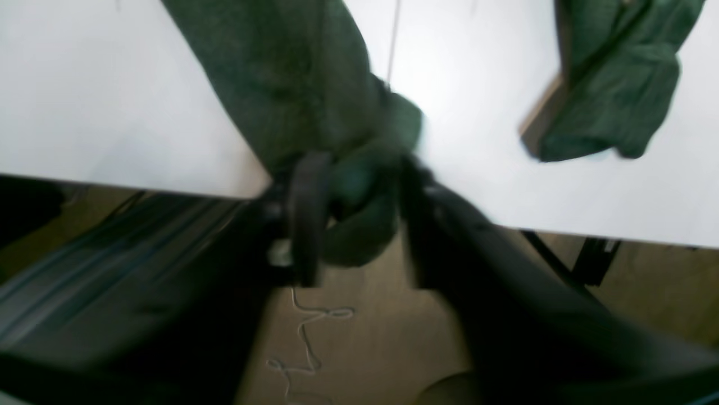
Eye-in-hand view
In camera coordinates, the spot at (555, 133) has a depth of 6.0 in.
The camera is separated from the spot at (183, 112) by 6.8 in.
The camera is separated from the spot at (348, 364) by 51.3 in.
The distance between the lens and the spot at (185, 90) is 6.7 in.
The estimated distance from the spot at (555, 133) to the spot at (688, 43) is 3.1 in.
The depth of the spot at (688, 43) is 5.8 in.
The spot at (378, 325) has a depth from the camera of 47.9 in.
